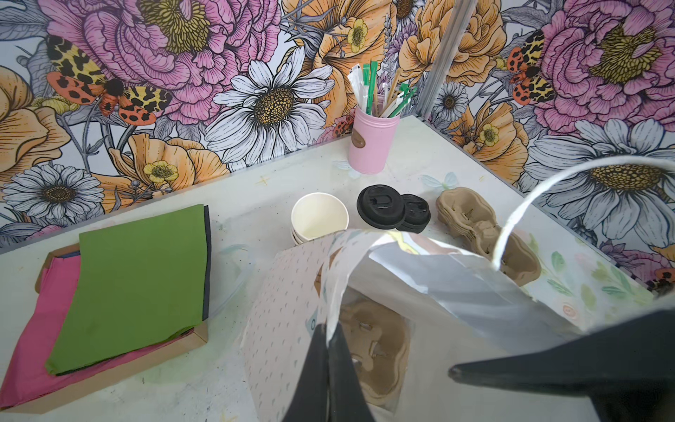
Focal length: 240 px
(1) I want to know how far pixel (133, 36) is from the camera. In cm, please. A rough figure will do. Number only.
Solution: 37
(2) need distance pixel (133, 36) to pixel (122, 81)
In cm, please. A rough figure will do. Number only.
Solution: 7
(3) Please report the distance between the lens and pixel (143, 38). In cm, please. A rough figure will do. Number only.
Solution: 38
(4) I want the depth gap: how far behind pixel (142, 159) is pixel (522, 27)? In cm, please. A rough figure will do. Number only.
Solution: 9
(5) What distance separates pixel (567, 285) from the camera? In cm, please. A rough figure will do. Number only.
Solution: 48
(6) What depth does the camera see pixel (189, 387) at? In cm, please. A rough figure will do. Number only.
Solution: 34
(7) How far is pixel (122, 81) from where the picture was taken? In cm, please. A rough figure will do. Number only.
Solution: 40
